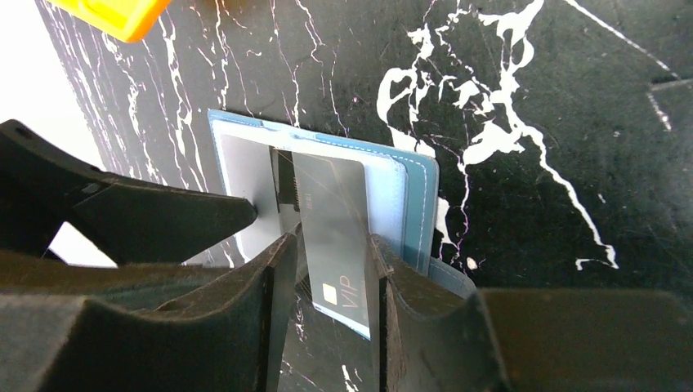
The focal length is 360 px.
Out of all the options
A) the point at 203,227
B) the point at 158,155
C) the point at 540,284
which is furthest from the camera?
the point at 158,155

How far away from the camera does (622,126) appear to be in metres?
0.084

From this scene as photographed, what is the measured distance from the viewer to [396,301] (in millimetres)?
76

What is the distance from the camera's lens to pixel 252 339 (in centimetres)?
8.3

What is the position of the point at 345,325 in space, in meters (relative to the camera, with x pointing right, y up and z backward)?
(-0.001, -0.073, -0.204)

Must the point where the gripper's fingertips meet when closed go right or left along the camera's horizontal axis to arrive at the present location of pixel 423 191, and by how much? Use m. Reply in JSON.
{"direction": "right", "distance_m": 0.035}

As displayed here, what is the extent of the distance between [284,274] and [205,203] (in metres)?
0.087

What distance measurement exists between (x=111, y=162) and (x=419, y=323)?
0.560 m

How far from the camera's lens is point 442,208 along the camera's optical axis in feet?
0.421

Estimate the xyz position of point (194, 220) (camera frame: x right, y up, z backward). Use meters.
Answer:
(-0.082, -0.012, -0.191)

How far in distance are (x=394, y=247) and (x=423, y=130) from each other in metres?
0.050

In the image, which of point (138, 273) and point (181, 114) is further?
point (181, 114)

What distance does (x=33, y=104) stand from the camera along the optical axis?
1.631ft

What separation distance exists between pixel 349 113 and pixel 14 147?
0.143 metres

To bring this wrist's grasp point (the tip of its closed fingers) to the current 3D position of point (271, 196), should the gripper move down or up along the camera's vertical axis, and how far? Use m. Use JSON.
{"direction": "up", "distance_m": 0.019}

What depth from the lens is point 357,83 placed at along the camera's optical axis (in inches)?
5.33

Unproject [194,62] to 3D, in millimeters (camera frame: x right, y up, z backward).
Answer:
(-96, 86, -220)

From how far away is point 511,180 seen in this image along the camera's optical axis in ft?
0.350

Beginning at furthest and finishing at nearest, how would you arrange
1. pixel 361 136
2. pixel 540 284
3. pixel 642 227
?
pixel 361 136, pixel 540 284, pixel 642 227

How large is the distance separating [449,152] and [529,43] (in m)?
0.039

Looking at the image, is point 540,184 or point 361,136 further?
point 361,136

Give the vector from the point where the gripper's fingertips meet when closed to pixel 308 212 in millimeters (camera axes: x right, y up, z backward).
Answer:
(-11, 11, -25)

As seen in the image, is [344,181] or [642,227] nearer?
[642,227]

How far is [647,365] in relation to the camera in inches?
1.17

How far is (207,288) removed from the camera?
0.087 m

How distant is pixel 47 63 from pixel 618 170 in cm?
67.1

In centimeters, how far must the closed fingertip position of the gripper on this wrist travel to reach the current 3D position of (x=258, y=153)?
6.9
